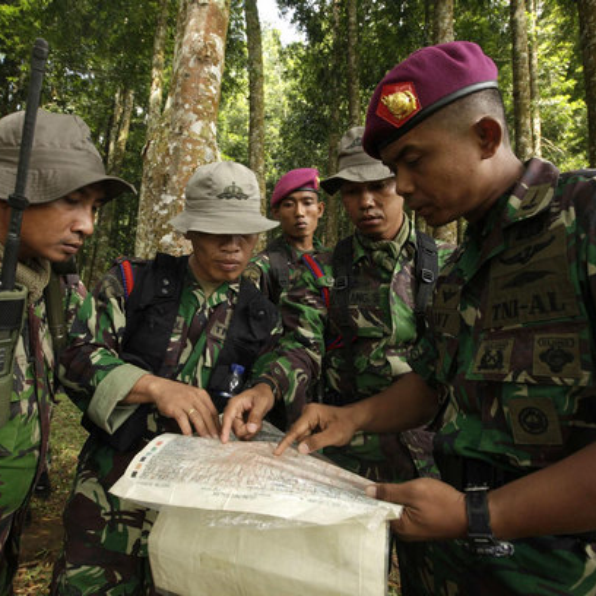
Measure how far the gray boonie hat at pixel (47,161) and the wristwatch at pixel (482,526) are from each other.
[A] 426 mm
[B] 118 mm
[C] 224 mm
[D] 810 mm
[D] 810 mm
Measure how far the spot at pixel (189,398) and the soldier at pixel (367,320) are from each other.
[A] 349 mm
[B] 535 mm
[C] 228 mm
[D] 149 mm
[B] 535 mm
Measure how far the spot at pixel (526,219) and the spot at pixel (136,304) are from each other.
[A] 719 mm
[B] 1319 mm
[A] 719 mm
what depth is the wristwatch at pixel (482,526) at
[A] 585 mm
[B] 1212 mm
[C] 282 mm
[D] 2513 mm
[A] 585 mm
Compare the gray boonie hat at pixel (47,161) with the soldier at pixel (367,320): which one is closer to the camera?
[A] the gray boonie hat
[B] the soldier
[A] the gray boonie hat
